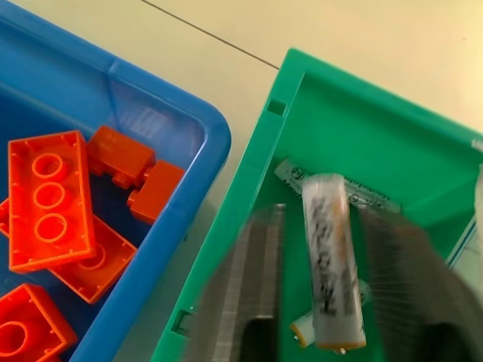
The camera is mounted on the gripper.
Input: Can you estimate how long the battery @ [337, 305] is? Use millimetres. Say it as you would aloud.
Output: fifty-five millimetres
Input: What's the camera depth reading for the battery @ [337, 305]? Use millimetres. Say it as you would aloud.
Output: one hundred one millimetres
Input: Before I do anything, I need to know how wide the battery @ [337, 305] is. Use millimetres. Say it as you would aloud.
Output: thirteen millimetres
